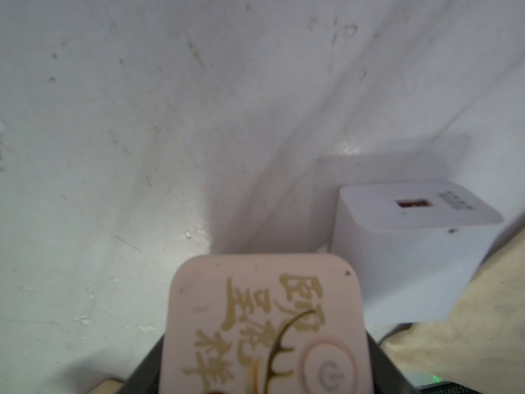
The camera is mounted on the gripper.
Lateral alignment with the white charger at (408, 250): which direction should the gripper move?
right

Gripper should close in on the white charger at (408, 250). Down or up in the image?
up

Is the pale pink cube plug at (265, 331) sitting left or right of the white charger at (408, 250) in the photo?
left

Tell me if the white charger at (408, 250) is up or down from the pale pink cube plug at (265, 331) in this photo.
up

